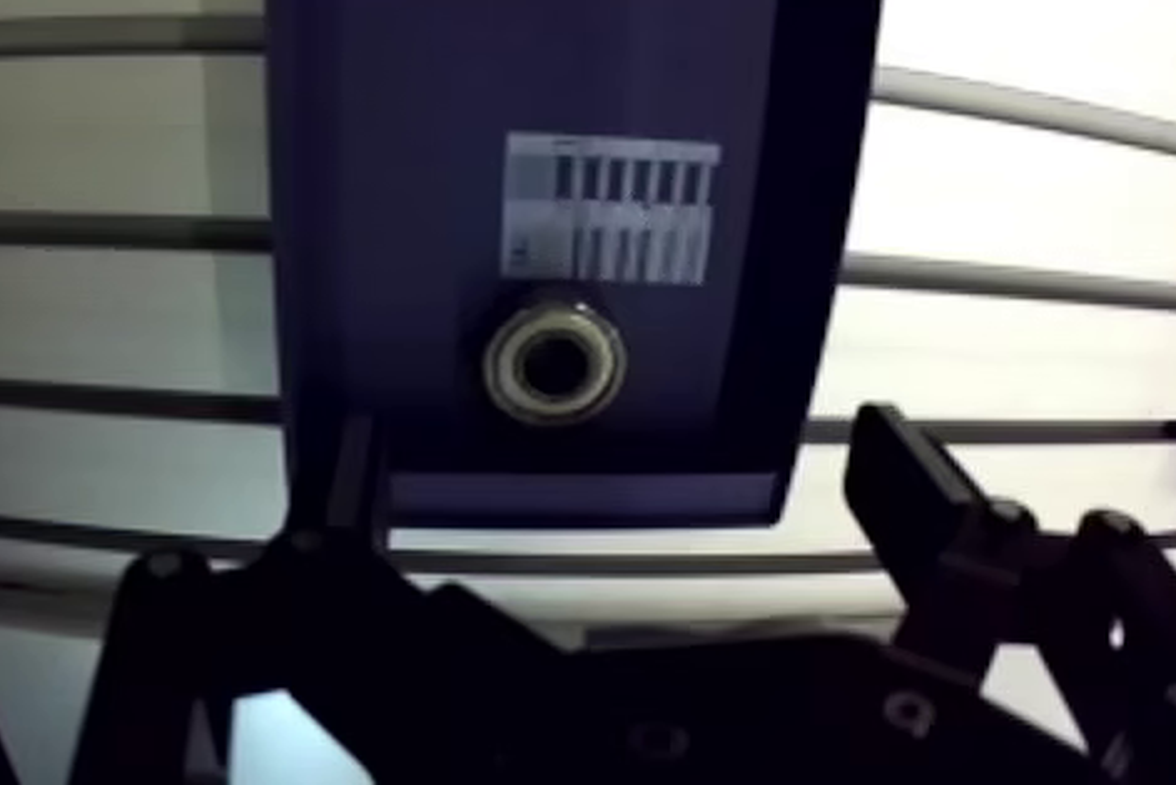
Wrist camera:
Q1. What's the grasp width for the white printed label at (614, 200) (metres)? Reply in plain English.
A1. To grasp the white printed label at (614, 200), the gripper must open about 0.035 m.

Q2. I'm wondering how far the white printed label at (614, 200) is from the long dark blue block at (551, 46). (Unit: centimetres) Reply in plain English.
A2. The estimated distance from the white printed label at (614, 200) to the long dark blue block at (551, 46) is 3.9 cm.

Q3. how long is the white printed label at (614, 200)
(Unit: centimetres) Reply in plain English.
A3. Taking its longest dimension, the white printed label at (614, 200) measures about 5.0 cm.

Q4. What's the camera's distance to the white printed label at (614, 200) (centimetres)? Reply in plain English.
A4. From where the picture was taken, the white printed label at (614, 200) is about 22.0 cm away.

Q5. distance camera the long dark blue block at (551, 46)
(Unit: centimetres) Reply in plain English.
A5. From where the picture was taken, the long dark blue block at (551, 46) is about 20.4 cm away.

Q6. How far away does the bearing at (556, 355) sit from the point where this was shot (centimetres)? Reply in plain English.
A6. The estimated depth of the bearing at (556, 355) from the camera is 23.2 cm.

